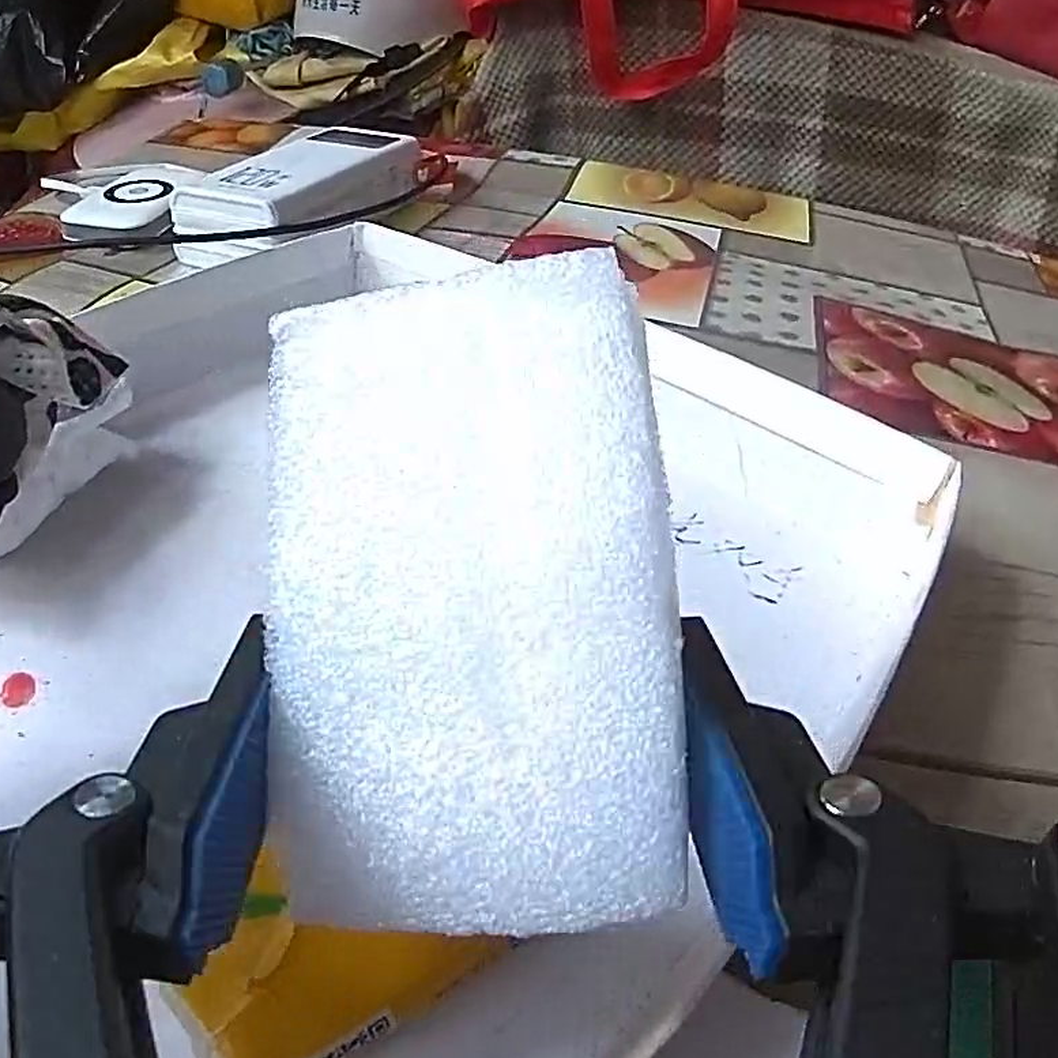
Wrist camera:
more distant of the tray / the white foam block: The tray
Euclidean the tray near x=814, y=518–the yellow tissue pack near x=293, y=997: 0.195 metres
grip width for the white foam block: 0.051 metres
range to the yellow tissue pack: 0.098 metres
